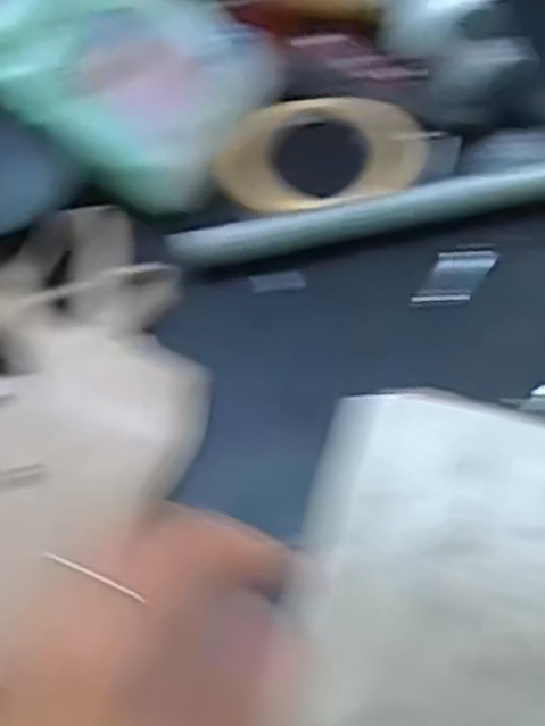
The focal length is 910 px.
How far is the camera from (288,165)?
0.51 meters

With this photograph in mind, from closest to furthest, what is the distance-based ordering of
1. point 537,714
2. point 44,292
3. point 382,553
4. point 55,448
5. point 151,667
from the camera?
point 151,667 → point 537,714 → point 382,553 → point 55,448 → point 44,292

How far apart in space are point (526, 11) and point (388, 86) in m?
0.09

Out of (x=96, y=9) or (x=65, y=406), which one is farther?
(x=96, y=9)

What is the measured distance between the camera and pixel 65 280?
455 millimetres

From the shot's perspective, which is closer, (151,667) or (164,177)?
(151,667)

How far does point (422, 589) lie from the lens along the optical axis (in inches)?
13.38

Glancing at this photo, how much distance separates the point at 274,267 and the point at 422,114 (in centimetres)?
13.9

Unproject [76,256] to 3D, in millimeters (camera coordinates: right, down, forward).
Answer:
(-101, -55, 464)

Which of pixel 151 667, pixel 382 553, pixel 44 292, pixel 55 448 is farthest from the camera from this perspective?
pixel 44 292

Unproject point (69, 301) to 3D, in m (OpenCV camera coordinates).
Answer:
(-0.100, -0.030, 0.444)

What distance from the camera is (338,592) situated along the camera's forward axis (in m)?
0.34

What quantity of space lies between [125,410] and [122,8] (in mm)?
204

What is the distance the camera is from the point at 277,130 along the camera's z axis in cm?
52.1

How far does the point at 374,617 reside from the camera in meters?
0.33

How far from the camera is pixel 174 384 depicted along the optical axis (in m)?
0.41

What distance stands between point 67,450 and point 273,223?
159mm

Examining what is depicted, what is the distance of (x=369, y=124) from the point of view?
0.52m

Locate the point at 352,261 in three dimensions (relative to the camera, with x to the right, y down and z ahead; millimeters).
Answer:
(41, -52, 467)

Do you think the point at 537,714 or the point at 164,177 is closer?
the point at 537,714

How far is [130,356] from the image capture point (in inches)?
16.63

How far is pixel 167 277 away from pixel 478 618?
223 millimetres

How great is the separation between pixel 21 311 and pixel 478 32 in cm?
29.4
